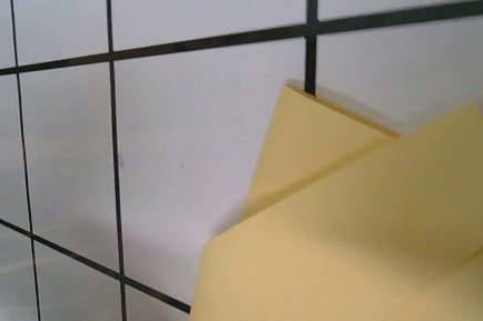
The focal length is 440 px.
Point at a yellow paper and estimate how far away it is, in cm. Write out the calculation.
Position in the image: (315, 269)
Endpoints: (311, 184), (388, 313)
Apparent size = √((388 − 311)² + (313 − 184)²) = 150 px
Physical size ≈ 4.0 cm
Depth = focal length × physical size ÷ apparent size = 440 × 4.0 ÷ 150 = 11.7 cm
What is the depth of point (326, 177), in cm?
12.3
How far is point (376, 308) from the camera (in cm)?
11.8
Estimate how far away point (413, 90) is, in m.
0.104
